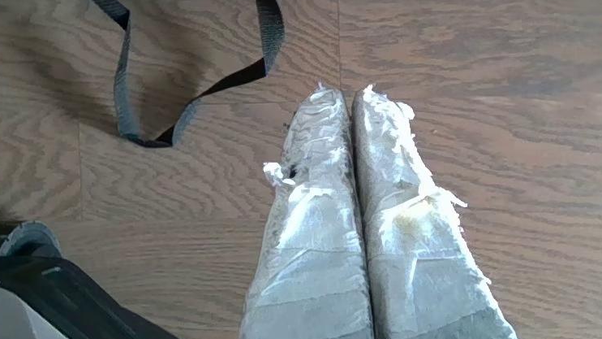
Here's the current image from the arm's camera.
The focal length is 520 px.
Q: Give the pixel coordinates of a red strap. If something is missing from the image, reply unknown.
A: unknown
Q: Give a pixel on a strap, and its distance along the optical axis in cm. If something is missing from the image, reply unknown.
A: (234, 78), 57 cm
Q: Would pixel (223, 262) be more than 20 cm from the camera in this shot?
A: yes
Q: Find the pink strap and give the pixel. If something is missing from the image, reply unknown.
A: unknown
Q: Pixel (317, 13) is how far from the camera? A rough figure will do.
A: 58 cm
